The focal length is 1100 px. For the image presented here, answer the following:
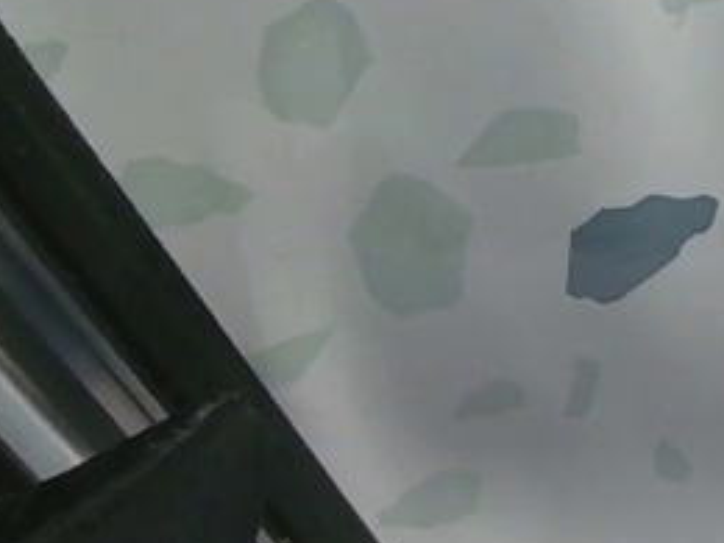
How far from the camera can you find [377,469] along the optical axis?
162 mm

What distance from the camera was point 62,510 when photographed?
10.8cm

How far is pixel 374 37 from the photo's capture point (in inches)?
4.94

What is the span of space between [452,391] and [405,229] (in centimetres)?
2.7

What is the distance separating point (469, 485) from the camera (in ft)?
0.531

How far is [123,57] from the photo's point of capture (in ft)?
0.428

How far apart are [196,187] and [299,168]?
1.3 centimetres

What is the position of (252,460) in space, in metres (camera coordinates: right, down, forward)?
(-0.014, 0.026, 0.153)

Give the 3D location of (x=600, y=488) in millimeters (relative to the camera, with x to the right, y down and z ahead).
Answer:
(35, 32, 159)

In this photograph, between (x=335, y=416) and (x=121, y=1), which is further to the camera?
(x=335, y=416)

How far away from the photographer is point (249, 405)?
15.4 cm

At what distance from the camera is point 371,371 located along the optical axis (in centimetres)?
15.2

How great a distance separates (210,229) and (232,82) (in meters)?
0.020

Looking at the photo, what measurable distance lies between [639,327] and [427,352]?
0.094 feet

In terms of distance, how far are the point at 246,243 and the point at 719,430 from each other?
0.071 metres

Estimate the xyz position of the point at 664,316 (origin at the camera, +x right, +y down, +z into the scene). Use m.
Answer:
(0.040, 0.006, 0.141)

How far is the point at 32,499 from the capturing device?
11.3cm

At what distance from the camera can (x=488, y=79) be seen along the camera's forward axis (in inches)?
4.98

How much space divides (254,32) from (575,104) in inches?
1.46
